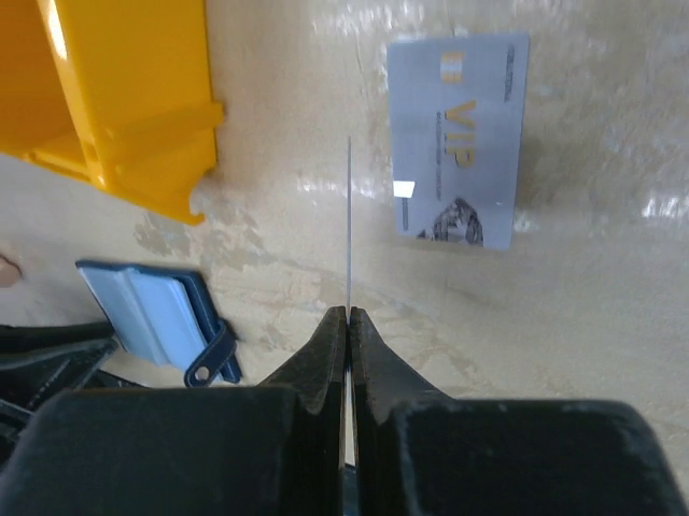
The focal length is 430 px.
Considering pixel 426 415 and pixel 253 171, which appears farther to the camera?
pixel 253 171

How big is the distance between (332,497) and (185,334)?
28.7cm

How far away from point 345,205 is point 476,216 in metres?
0.07

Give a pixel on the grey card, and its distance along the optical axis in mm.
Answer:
(458, 140), 173 mm

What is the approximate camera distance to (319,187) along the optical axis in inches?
8.53

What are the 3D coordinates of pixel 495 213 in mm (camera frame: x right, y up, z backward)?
(61, 22, -180)

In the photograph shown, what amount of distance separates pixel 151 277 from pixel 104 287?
7.7cm

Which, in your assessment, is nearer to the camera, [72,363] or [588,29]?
[588,29]

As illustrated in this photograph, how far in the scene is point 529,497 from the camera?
0.094ft

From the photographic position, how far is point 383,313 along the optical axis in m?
0.24

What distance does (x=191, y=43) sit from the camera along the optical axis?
0.636 feet

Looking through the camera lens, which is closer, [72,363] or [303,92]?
[303,92]

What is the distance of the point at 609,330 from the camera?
0.18 metres

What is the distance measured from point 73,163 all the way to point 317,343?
0.20m

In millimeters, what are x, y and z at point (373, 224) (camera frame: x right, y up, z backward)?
(10, 20, -212)

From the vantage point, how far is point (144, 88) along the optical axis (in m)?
0.18

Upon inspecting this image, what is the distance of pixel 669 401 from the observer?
0.18m

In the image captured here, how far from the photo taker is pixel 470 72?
158 mm
